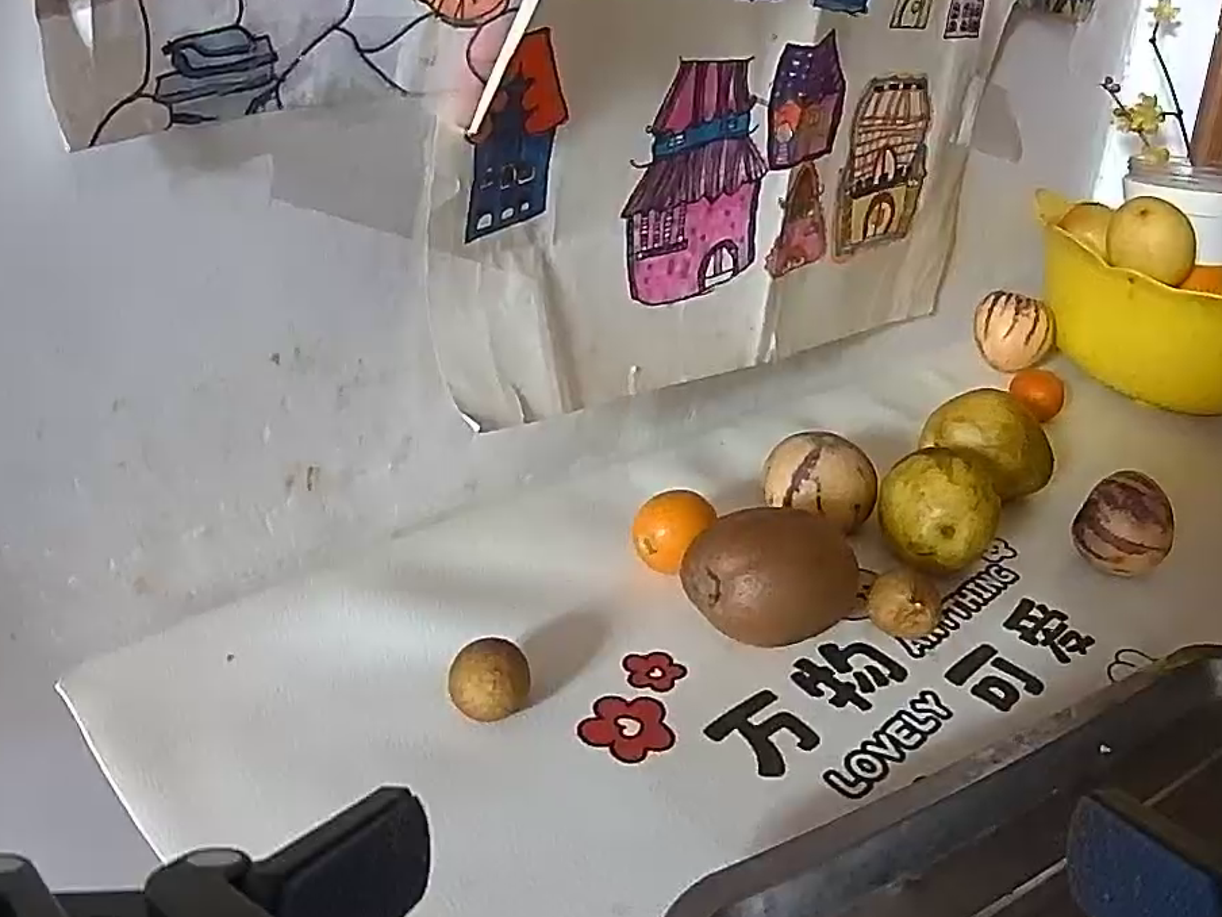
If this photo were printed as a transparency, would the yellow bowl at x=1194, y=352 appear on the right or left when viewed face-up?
right

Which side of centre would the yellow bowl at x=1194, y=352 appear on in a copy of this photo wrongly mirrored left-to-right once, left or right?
left

